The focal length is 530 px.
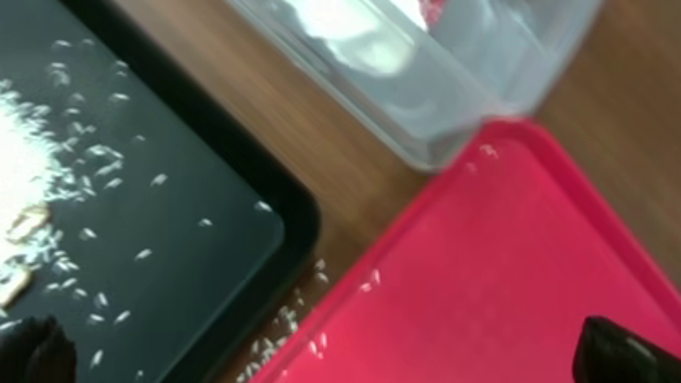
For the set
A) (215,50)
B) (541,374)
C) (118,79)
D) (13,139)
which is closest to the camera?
(13,139)

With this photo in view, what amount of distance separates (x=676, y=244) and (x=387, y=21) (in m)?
0.360

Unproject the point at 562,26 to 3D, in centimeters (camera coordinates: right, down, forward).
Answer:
(13.6, -10.2, 32.0)

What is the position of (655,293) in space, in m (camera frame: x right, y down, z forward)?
(0.257, 0.082, 0.440)

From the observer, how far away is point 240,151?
31.2 centimetres

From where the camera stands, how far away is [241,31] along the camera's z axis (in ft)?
1.137

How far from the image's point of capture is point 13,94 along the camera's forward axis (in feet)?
0.931

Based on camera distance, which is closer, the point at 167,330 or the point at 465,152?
the point at 167,330

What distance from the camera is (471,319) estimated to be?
1.223ft

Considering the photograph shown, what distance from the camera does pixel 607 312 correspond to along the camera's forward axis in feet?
1.383

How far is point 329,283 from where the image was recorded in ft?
1.114

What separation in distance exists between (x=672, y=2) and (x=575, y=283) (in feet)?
0.979

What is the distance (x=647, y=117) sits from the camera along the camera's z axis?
0.489 m

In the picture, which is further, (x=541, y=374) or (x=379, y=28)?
(x=541, y=374)

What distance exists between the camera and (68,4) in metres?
0.300

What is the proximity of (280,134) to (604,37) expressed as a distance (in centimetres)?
33.5

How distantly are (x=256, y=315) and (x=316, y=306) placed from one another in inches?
2.04

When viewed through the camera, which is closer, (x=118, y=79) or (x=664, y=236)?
(x=118, y=79)

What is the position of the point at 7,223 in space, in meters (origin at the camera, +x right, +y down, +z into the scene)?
(-0.176, 0.017, 0.271)

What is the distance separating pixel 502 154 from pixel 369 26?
0.548ft

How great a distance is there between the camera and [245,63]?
1.127ft

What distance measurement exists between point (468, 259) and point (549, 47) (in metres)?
0.154

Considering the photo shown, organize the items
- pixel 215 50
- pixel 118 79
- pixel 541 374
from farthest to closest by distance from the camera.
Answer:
pixel 541 374 → pixel 215 50 → pixel 118 79
